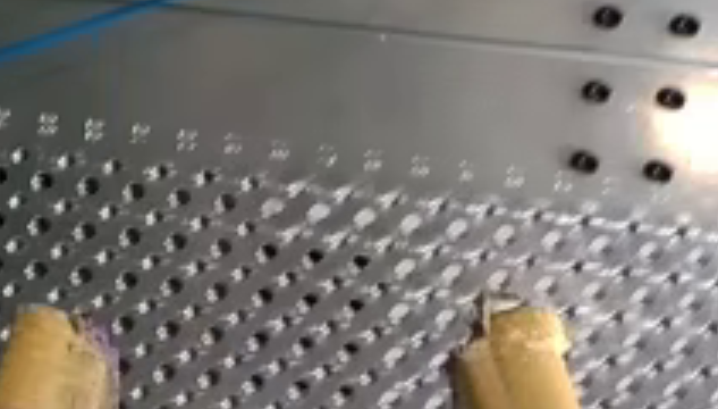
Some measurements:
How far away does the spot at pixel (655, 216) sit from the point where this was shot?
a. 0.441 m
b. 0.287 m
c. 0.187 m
a
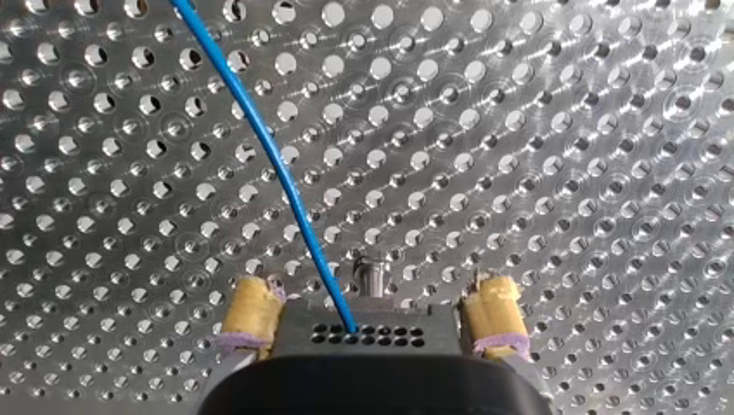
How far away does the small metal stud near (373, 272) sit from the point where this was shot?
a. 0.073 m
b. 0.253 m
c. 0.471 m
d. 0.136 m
b
